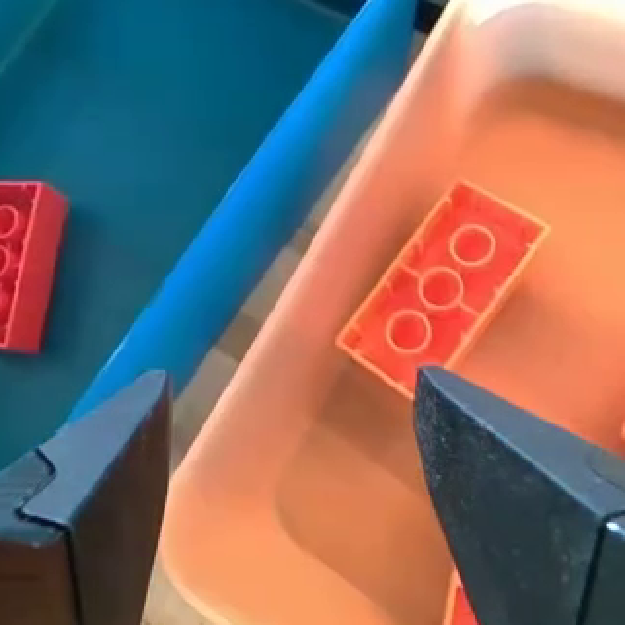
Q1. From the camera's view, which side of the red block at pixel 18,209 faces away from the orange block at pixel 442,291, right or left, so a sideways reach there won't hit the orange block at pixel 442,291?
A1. Left

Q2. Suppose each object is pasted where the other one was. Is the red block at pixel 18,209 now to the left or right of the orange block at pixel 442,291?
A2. Right

